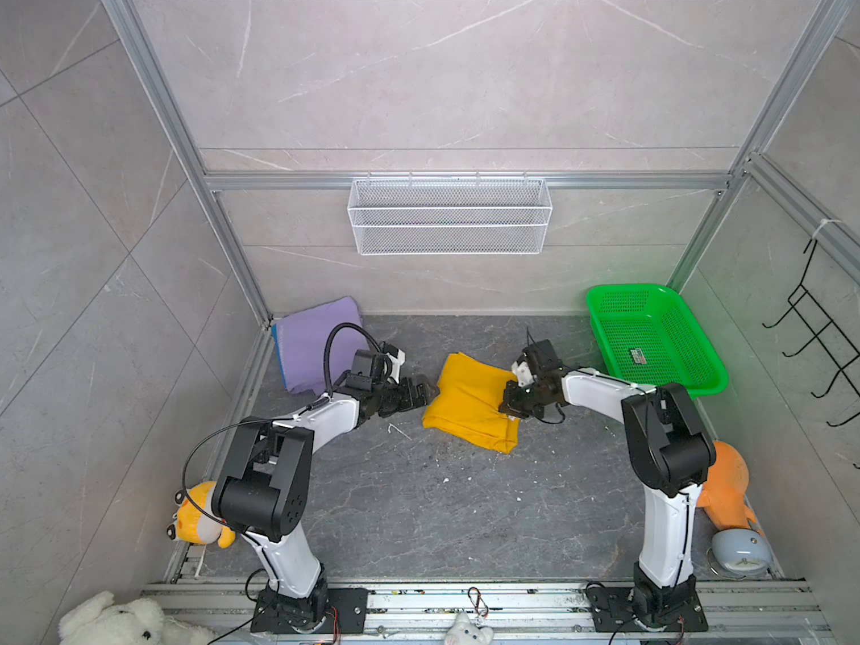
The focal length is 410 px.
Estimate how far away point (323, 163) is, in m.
0.914
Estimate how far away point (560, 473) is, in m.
0.925
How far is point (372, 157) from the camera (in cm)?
90.9
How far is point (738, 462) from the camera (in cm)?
85.3
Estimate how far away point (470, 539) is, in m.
0.832
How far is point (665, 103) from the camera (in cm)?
83.0
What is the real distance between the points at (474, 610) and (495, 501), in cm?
20.5
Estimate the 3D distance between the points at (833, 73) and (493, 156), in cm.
61.2
